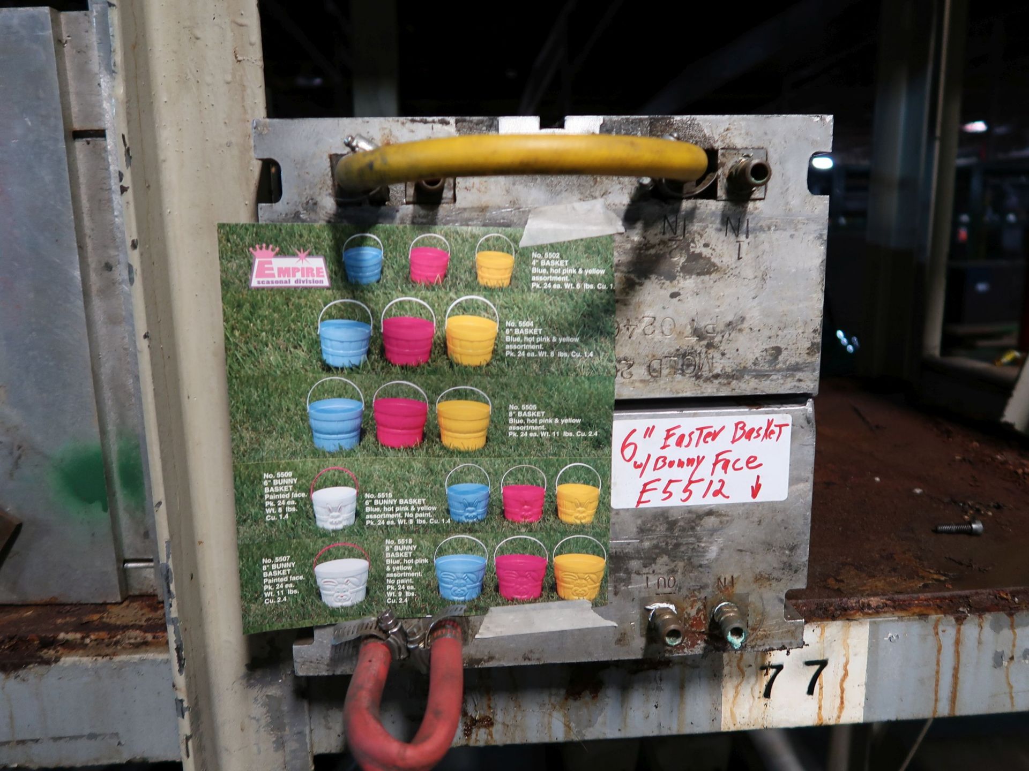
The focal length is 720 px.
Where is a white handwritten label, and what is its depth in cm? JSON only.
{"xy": [700, 460], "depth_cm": 55.2}
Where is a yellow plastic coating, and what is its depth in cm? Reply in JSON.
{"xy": [521, 158], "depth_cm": 41.8}
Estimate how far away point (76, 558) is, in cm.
61.1
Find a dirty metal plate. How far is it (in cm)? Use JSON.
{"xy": [666, 251], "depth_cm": 52.0}
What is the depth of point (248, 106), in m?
0.511
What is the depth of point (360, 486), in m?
0.533
